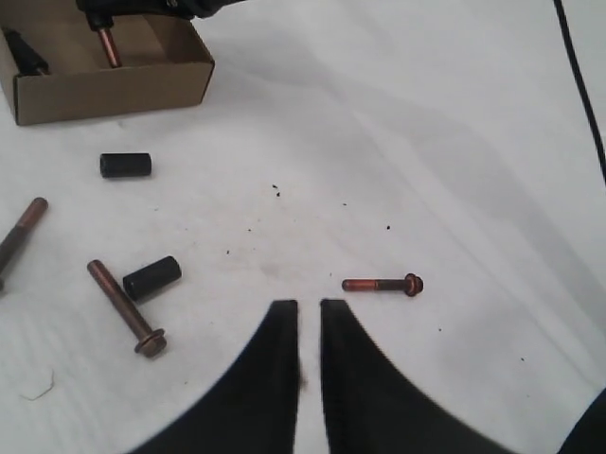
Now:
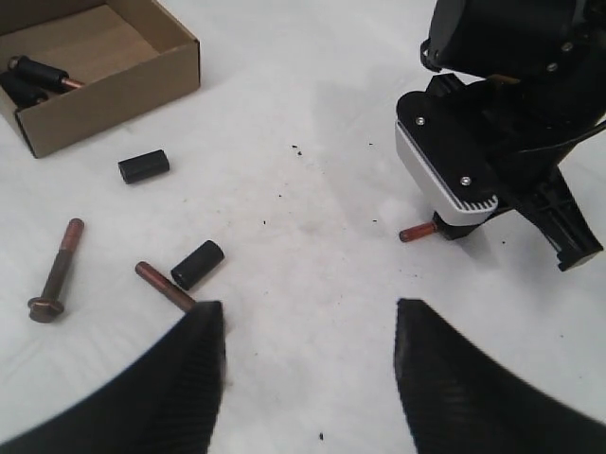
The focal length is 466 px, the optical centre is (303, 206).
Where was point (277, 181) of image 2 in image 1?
[251, 215]
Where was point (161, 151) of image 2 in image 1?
[147, 155]
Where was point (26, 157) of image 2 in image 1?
[7, 121]
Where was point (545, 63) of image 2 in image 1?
moved
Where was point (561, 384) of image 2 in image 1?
out of view
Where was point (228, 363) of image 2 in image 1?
[156, 385]
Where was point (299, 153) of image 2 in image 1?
[278, 194]
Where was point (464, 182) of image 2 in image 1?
moved
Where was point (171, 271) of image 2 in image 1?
[124, 278]
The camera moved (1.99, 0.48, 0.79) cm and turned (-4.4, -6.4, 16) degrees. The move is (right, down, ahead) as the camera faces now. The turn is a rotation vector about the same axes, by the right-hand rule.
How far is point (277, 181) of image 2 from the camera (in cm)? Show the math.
Same point in image 1: (251, 215)
Lens distortion: small
Corrected for the turn = (251, 215) rotated by (4.4, 6.4, -16) degrees = (302, 186)
Disparity in x = 302 - 277 = 25 px
Pixels from centre = 302 - 303 = -1 px
Depth = (focal length · move right - pixels from centre · move ahead) / disparity = (466 · 1.99 - (-1) · 0.79) / 25 = (927.34 - (-0.79)) / 25 = 928.13 / 25 = 37.1 cm
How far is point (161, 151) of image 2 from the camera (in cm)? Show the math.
Same point in image 1: (147, 155)
Lens distortion: small
Corrected for the turn = (147, 155) rotated by (4.4, 6.4, -16) degrees = (189, 158)
Disparity in x = 189 - 161 = 28 px
Pixels from centre = 189 - 303 = -114 px
Depth = (focal length · move right - pixels from centre · move ahead) / disparity = (466 · 1.99 - (-114) · 0.79) / 28 = (927.34 - (-90.06)) / 28 = 1017.4 / 28 = 36.3 cm
